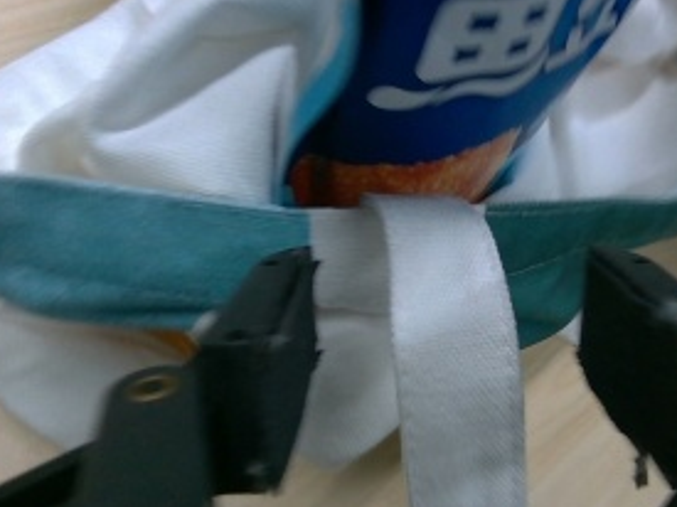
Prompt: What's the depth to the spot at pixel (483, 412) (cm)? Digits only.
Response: 8.9

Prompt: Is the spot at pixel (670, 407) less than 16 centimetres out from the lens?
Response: Yes.

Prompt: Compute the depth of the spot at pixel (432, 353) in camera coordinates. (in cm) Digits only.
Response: 9.0

